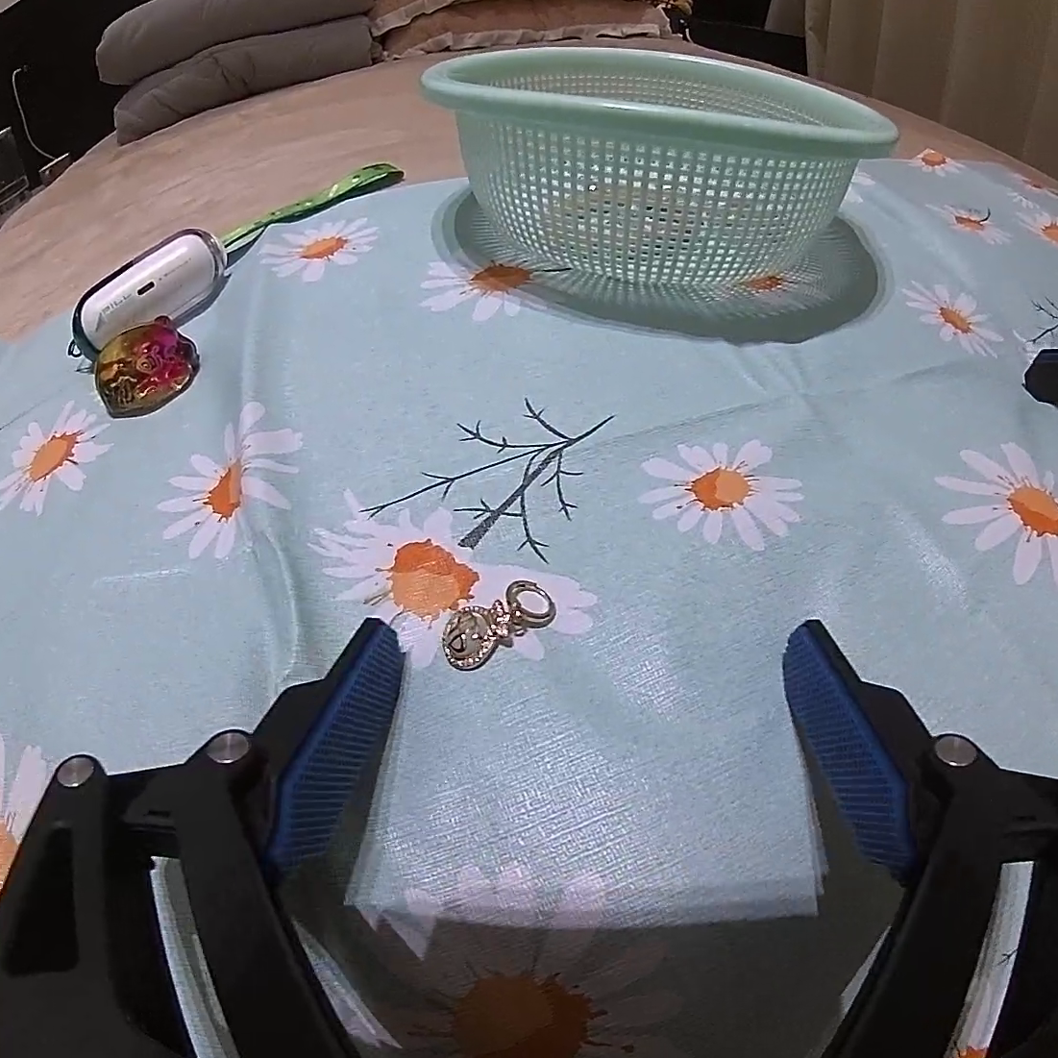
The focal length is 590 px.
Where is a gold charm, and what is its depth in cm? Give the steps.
Pixel: (471, 637)
Edges: (444, 654), (545, 591)
Span in pixels = sqrt((545 - 444)^2 + (654 - 591)^2) = 119 px
Real span: about 2.6 cm
Depth = focal length * real span / span in pixels = 590 * 2.6 / 119 = 12.9 cm
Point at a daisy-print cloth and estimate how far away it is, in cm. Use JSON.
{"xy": [593, 884], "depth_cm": 8.6}
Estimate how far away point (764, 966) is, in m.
0.073
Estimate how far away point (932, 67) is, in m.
1.039
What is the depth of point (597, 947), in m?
0.077
